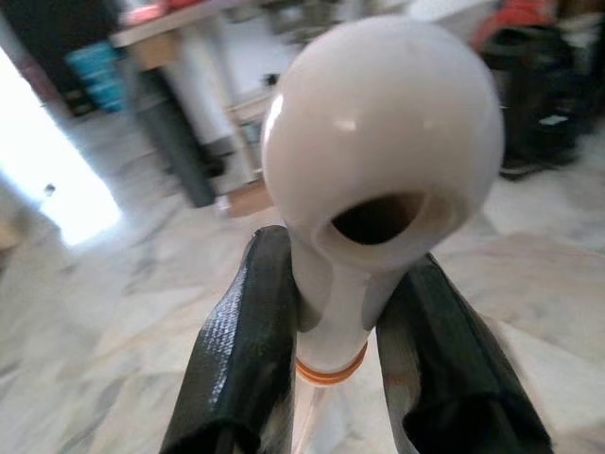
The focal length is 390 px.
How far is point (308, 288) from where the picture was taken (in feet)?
0.238

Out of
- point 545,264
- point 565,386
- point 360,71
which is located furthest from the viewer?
point 545,264

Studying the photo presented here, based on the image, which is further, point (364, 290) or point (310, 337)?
point (310, 337)

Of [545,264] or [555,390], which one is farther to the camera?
[545,264]

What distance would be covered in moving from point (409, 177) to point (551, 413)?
0.988 m

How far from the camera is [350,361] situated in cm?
10.2

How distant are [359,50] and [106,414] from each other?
1207 mm

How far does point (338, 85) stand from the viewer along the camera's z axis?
0.059 metres

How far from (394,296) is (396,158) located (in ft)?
0.089

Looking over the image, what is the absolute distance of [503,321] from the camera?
922 millimetres

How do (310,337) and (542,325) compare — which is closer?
(310,337)

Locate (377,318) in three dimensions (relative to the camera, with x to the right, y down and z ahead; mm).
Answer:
(15, 20, 82)

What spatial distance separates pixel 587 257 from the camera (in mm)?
982

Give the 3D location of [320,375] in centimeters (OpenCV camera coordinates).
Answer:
(0.4, 4.2, 10.8)

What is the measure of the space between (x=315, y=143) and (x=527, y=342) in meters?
1.003

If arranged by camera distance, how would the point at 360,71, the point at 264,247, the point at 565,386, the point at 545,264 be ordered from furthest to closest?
the point at 545,264, the point at 565,386, the point at 264,247, the point at 360,71

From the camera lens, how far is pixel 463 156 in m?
0.063

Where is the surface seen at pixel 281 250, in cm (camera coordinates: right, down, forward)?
(-0.5, 0.5, 7.8)

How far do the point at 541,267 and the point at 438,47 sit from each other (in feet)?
3.641

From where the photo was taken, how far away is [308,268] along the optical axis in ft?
0.225

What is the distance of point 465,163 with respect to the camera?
0.063 meters

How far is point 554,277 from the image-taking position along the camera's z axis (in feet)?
3.169

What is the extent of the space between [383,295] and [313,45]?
0.152ft
